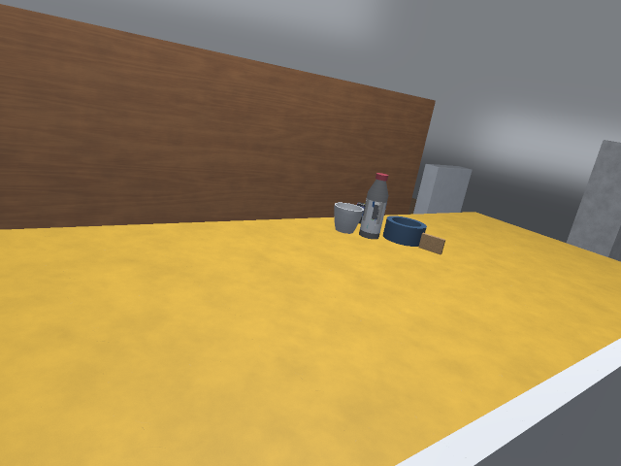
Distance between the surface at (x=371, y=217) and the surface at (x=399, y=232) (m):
0.080
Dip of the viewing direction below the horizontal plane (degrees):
17
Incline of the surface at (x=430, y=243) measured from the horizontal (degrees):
90
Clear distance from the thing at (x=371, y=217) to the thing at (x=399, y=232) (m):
0.015
